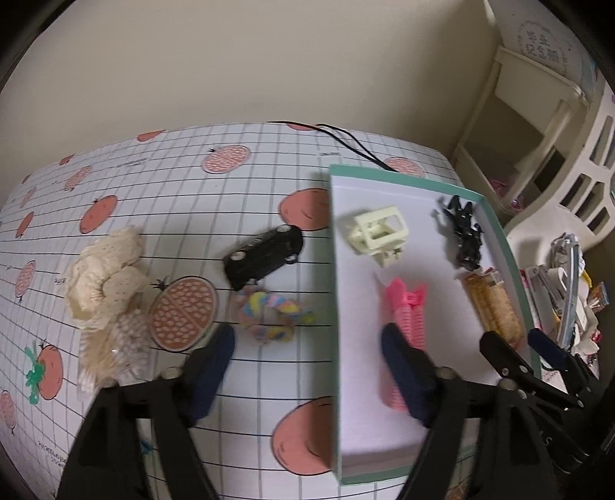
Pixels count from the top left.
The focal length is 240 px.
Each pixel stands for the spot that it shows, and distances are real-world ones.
Prompt: Quick check: how far is the point at (254,129) from the point at (262,429)? Reply in plain English.
Response: Approximately 15.3 in.

Prompt: Looking at this photo, what's the depth of the point at (231,299)? Reply in plain English.
Response: Looks like 7.4 in.

Prompt: Not the pixel distance, the real one: how far is the point at (150,376) from the point at (378,108)? Reply in plain English.
Response: It comes to 20.8 in.

Prompt: How much further from the lens than the point at (306,161) is the point at (378,108)? Reply in plain English.
Response: Depth difference is 3.2 in.

Prompt: Is the point at (254,129) in front of the point at (150,376), as seen from the camera? Answer yes or no.
Response: no

